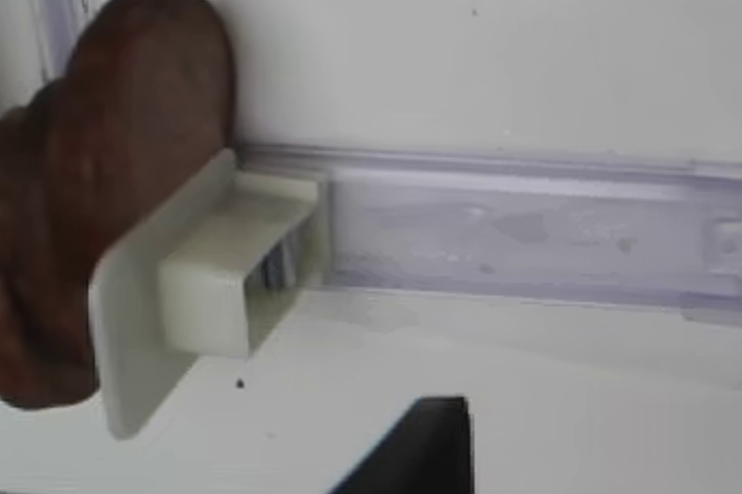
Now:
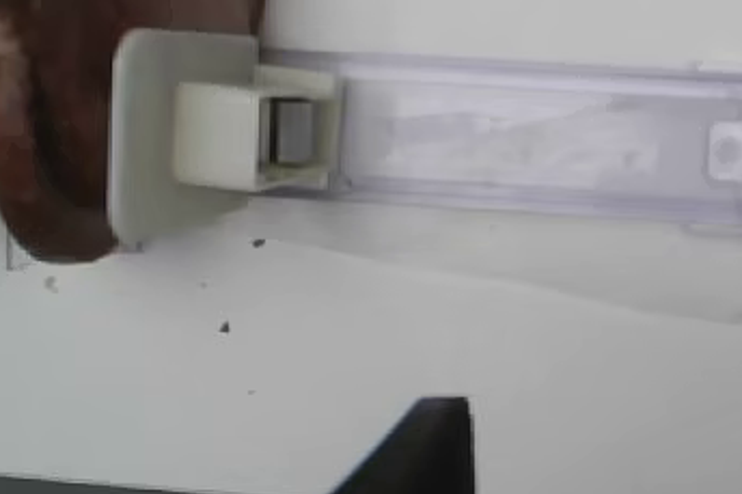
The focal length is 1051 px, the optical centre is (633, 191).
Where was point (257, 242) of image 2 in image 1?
hidden
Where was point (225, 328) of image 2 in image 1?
[237, 385]
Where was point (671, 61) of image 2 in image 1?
[668, 158]
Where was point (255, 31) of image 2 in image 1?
[229, 139]
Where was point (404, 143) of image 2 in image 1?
[395, 227]
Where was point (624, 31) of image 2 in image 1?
[617, 128]
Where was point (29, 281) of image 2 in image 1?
hidden
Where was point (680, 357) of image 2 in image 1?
[680, 420]
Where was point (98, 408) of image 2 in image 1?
[130, 452]
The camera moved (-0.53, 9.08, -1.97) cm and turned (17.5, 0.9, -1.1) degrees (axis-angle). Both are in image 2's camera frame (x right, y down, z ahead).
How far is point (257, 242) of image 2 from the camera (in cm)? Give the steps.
In image 1: hidden, so can't triangulate
Depth by eye ~ 25.2 cm
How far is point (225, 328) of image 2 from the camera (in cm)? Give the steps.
In image 1: (237, 385)
Lens distortion: small
Corrected for the turn = (237, 385) rotated by (-17.5, -0.9, 1.1) degrees = (165, 742)
Shift in y = 742 - 328 = 414 px
Pixels from centre = 742 - 191 = 551 px
Depth = (focal length * move down - pixels from centre * move ahead) / shift = (1051 * 9.08 - 551 * (-1.97)) / 414 = (9543.08 - (-1085.47)) / 414 = 10628.55 / 414 = 25.7 cm
